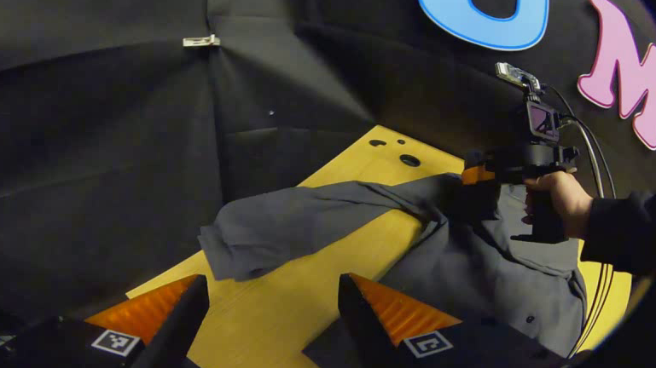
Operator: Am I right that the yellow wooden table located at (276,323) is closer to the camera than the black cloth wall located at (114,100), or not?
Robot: yes
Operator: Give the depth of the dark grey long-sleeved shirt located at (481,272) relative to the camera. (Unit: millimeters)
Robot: around 381 millimeters
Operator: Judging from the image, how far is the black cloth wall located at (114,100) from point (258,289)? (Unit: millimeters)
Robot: around 524 millimeters
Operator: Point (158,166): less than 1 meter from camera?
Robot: yes
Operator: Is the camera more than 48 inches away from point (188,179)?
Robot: no
